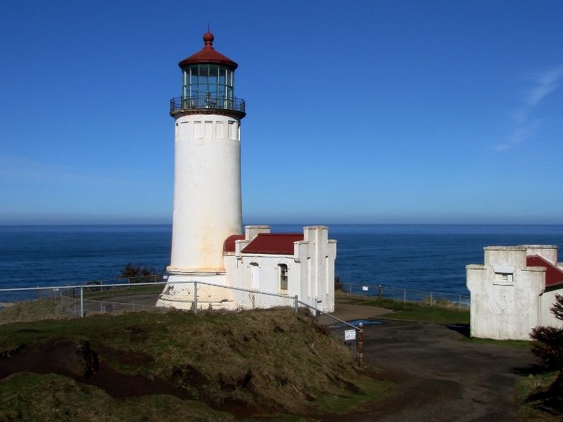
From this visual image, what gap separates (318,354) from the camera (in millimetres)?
14602

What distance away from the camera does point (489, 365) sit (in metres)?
17.2

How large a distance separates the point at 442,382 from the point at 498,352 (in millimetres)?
4810

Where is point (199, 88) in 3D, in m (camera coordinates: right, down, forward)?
(-3.46, -5.18, 25.84)

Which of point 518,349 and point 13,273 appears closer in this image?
point 518,349

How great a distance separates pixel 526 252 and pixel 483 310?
2.84 meters

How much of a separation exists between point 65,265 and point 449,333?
2626 inches

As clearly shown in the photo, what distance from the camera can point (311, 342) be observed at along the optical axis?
593 inches

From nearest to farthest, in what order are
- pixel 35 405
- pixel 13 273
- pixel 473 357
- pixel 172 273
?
pixel 35 405 < pixel 473 357 < pixel 172 273 < pixel 13 273

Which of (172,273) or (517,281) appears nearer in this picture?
(517,281)

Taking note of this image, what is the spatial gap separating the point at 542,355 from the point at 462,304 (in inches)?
754

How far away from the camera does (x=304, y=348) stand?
47.6 ft

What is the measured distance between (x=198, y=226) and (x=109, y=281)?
19.4 metres

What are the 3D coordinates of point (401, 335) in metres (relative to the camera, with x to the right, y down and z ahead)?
(4.25, 4.42, 21.67)

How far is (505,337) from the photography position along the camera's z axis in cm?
2086

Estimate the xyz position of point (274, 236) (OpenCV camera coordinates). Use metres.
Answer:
(-0.28, 1.09, 26.00)

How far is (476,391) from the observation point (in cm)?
1435

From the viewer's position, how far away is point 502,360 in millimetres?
17812

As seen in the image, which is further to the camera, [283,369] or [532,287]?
[532,287]

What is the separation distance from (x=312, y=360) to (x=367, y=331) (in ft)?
28.3

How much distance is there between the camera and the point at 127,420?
8859mm

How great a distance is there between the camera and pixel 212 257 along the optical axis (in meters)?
25.9

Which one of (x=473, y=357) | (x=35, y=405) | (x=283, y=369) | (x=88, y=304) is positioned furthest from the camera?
(x=88, y=304)
